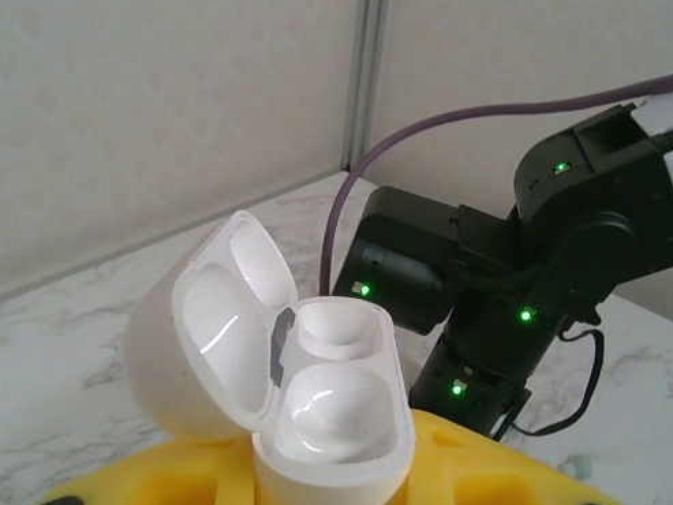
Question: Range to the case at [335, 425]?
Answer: about 7.4 cm

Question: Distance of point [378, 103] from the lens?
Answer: about 91.3 cm

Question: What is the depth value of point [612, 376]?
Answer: about 55.2 cm

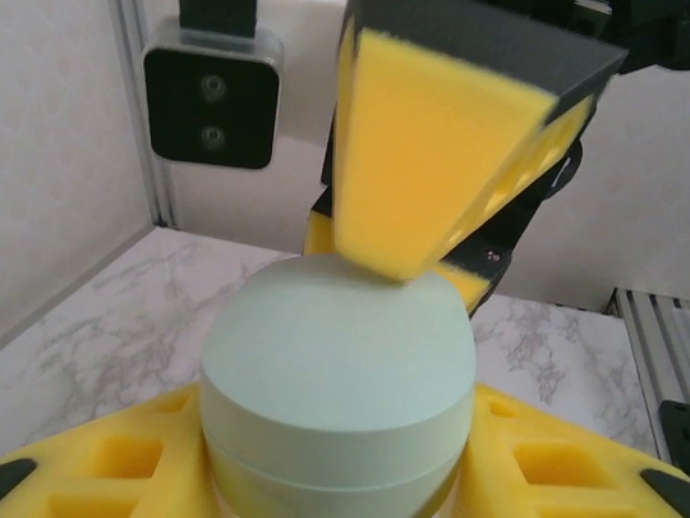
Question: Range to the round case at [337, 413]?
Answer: about 5.9 cm

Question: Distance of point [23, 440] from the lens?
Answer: about 46.2 cm

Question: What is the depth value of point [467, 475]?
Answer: about 6.5 cm

